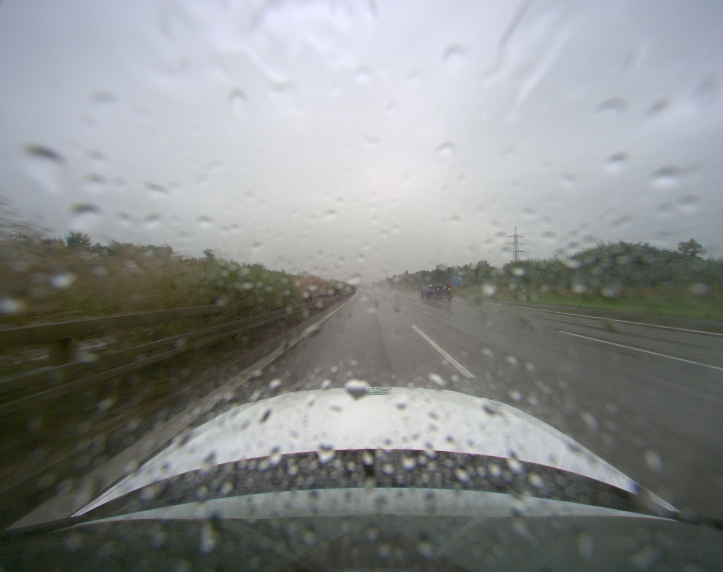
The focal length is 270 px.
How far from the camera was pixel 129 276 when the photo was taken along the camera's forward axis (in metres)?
4.25

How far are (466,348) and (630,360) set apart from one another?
9.77 ft

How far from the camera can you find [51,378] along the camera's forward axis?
2.74m

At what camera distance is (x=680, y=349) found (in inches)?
238

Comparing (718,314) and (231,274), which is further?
(718,314)

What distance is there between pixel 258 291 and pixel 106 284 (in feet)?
12.5

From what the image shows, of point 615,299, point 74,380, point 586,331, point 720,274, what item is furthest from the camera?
point 615,299

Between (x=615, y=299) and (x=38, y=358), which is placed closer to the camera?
(x=38, y=358)

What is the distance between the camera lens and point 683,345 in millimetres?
6319

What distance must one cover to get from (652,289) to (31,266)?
25.7m

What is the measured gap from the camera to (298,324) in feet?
33.5

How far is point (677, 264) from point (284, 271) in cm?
2321

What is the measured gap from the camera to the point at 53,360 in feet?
10.3

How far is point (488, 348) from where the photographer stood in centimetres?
643

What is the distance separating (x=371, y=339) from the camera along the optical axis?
7871mm

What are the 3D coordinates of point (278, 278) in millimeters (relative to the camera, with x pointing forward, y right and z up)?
(9614, -3126, 198)

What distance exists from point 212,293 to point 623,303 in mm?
22638

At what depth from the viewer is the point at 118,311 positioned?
388 cm

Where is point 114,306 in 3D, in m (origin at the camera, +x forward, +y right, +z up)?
(4.36, -4.06, -0.35)

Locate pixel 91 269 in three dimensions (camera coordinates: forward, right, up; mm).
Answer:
(3546, -3603, 193)

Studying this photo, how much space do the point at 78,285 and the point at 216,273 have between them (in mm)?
2762

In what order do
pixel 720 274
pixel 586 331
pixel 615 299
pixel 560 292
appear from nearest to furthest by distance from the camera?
pixel 586 331 < pixel 720 274 < pixel 615 299 < pixel 560 292

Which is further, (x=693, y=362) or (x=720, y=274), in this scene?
(x=720, y=274)
